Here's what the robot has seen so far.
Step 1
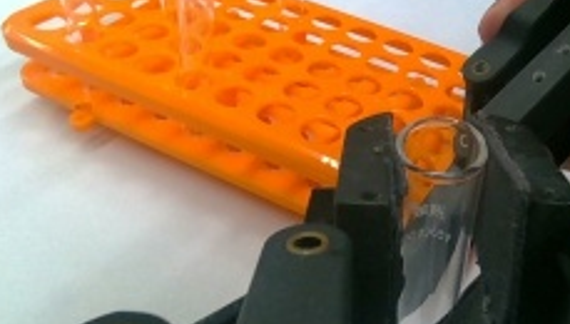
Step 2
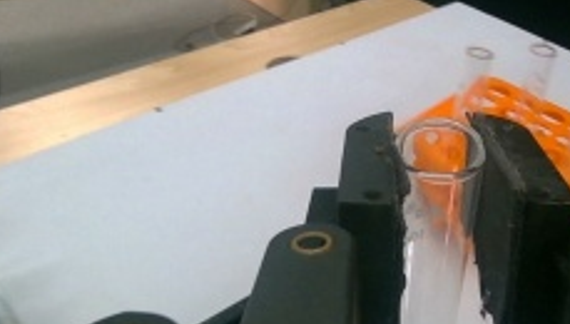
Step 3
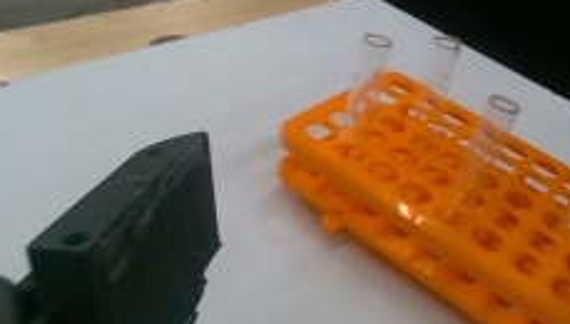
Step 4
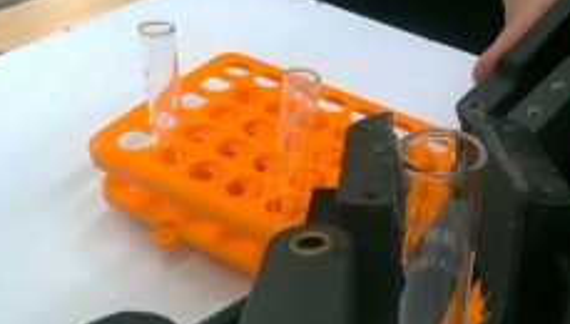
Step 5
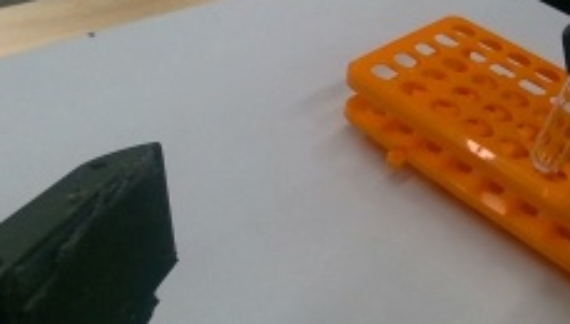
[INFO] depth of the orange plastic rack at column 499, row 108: 30 centimetres
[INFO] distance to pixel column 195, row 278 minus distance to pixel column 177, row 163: -6 centimetres
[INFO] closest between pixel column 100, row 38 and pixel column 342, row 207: Pixel column 342, row 207
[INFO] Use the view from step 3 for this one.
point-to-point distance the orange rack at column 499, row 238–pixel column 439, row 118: 11 centimetres
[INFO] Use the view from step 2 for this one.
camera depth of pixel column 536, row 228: 7 centimetres
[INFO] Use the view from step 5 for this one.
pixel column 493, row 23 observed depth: 48 centimetres
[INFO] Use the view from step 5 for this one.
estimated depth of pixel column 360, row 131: 35 centimetres
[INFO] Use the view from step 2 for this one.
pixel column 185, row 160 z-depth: 40 centimetres
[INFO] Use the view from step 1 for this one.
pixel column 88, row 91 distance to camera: 30 centimetres
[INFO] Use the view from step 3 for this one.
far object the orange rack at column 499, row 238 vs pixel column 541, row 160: Pixel column 541, row 160
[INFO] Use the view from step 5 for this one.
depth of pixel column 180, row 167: 32 centimetres
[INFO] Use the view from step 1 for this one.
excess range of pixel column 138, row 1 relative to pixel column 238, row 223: 6 centimetres
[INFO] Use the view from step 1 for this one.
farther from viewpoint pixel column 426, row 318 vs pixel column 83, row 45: Pixel column 83, row 45
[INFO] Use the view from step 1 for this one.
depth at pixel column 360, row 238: 8 centimetres
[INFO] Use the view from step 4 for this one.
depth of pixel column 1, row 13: 54 centimetres
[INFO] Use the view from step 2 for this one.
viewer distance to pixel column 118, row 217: 36 centimetres
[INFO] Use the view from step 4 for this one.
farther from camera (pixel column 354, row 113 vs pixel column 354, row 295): Pixel column 354, row 113
